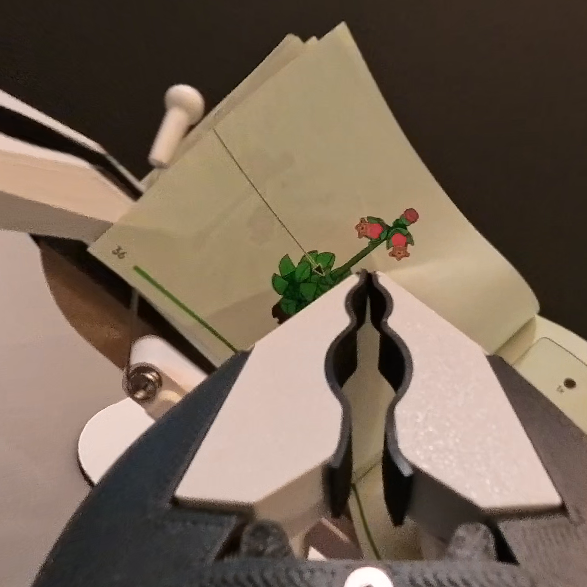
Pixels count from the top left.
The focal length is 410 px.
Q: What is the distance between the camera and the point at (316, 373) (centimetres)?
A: 8.9
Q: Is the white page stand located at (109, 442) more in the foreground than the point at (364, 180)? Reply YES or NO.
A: NO
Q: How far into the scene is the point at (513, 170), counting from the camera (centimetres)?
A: 13.6
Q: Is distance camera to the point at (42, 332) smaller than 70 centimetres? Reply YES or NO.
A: YES
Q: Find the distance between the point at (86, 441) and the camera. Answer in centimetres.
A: 26.5
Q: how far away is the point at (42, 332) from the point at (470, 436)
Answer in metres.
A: 0.303
